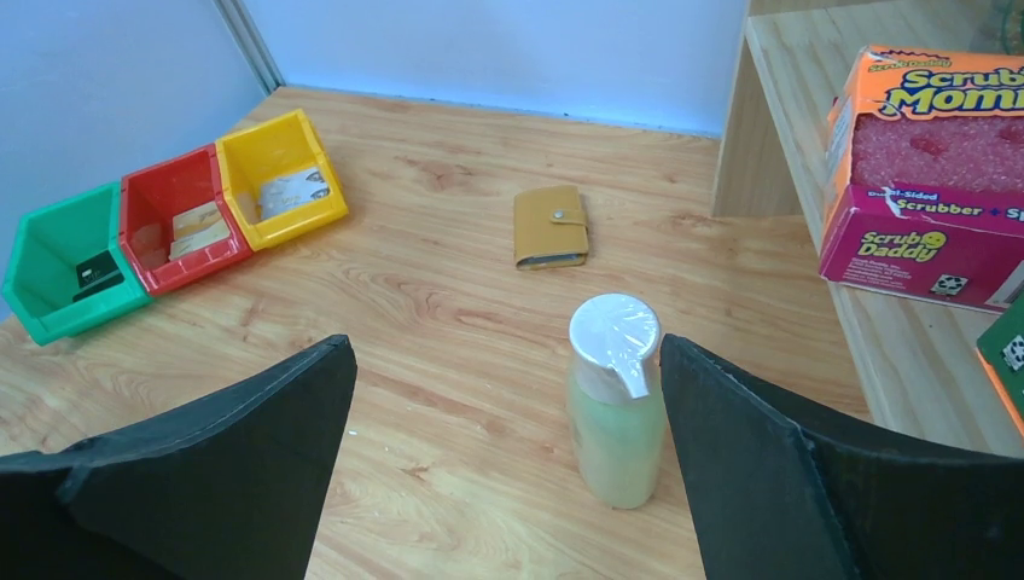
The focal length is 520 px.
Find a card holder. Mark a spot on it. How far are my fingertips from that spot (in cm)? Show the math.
Where the fingertips would meet: pixel (486, 350), depth ≈ 14.9 cm
Card holder: pixel (548, 216), depth ≈ 57.3 cm
Forward = object depth − fingertip depth = 57.3 − 14.9 = 42.4 cm
Right of the fingertips ≈ 5.2 cm
Down from the fingertips ≈ -9.6 cm
Distance = √(forward² + right² + down²) = √(42.4² + 5.2² + (-9.6)²) = 43.8 cm
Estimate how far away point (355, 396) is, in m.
0.49
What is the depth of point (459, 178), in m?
0.67
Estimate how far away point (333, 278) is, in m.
0.59
